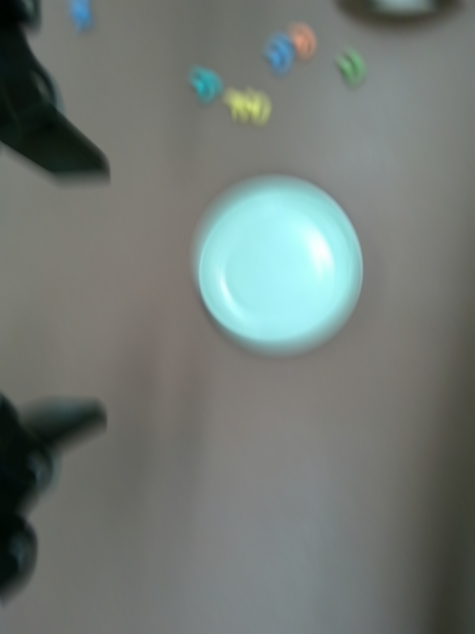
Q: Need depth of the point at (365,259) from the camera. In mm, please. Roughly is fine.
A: 475 millimetres
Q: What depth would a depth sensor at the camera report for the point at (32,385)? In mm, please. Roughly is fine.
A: 543 millimetres
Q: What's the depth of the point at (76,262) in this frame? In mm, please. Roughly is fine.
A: 530 millimetres
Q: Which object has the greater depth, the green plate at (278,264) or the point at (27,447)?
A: the green plate at (278,264)
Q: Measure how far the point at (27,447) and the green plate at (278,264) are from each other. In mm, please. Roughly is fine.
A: 413 millimetres
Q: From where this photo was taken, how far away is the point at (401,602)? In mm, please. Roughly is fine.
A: 479 millimetres
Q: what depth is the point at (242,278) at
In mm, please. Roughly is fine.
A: 492 millimetres
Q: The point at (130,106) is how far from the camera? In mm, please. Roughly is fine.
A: 515 millimetres
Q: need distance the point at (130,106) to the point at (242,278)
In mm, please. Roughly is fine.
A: 282 millimetres
